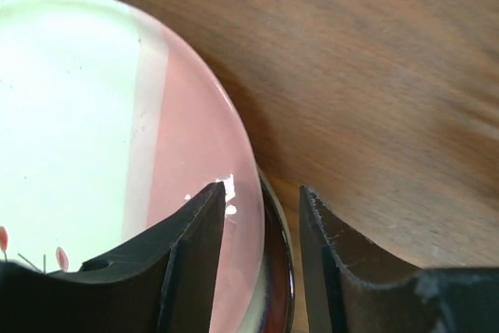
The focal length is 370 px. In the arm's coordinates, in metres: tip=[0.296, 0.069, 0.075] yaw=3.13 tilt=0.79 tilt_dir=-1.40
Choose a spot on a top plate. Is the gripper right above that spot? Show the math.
Top plate: at (77, 121)
Spot straight below the gripper: (263, 191)
Error right in the picture ≈ -0.093 m
Error up in the picture ≈ 0.028 m
Picture right, in the arm's axes = (cos(yaw), sin(yaw)) = (cos(3.13), sin(3.13)) = (-1.000, 0.012)
Picture up, in the arm's axes = (-sin(yaw), cos(yaw)) = (-0.012, -1.000)
Move = error right * picture right + error up * picture up = -0.093 * (-1.000, 0.012) + 0.028 * (-0.012, -1.000) = (0.093, -0.029) m
New position = tip + move = (0.296, 0.069) + (0.093, -0.029) = (0.389, 0.040) m
Length of the move = sqrt(0.093^2 + (-0.029)^2) = 0.097 m
Lined up (within 0.02 m)? 0.097 >= 0.02, so no
